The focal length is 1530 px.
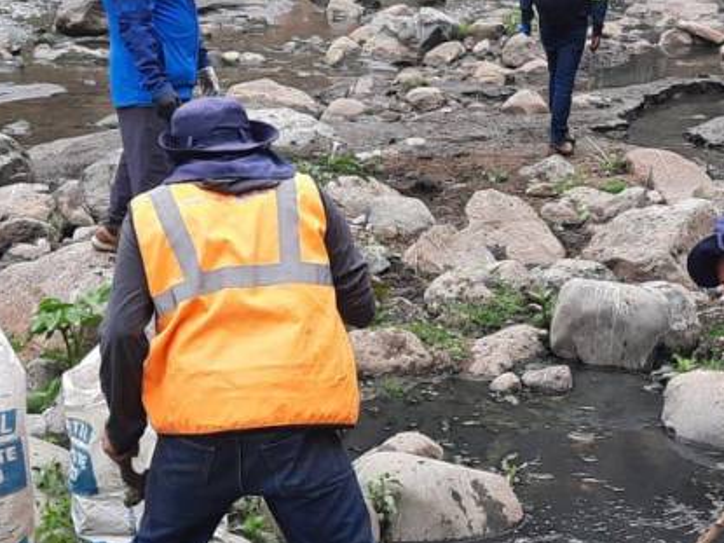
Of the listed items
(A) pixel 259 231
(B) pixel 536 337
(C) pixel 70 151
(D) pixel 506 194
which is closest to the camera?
(A) pixel 259 231

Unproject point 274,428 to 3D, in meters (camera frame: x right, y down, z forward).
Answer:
(-0.19, 0.35, 3.46)

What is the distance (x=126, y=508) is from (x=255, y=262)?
111cm

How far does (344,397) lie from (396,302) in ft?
12.3

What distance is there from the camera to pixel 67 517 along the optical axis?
455 centimetres

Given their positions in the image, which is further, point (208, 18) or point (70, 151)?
point (208, 18)

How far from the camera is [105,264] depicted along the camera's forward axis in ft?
23.5

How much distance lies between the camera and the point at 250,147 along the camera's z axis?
3.64m

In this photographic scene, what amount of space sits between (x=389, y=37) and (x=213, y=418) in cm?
1075

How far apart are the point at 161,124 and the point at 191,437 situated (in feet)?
11.4

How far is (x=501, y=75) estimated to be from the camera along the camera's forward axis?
1251cm

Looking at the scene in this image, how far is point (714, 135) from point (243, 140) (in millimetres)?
7135

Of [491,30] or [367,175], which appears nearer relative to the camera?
[367,175]

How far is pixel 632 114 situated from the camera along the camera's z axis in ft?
36.6

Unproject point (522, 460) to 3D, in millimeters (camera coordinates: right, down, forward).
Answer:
(607, 711, 5754)

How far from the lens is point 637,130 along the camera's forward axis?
10.8 metres

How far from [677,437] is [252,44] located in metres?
9.19

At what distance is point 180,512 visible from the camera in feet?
11.8

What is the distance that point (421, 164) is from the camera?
9716mm

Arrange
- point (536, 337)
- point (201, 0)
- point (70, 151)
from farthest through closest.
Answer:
1. point (201, 0)
2. point (70, 151)
3. point (536, 337)

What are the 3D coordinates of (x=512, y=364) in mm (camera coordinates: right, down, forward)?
(645, 396, 6534)

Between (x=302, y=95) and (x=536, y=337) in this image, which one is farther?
(x=302, y=95)

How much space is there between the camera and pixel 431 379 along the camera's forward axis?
6.48 metres
